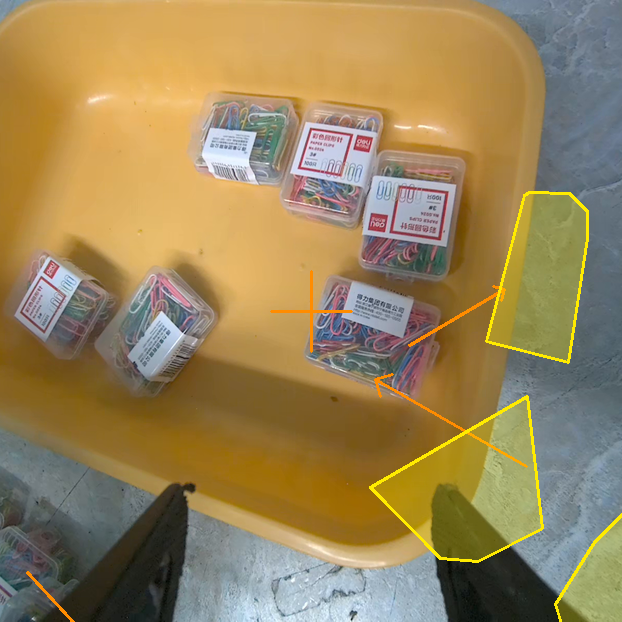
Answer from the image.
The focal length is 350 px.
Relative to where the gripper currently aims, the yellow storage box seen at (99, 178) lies 169 millimetres left and 49 millimetres up.
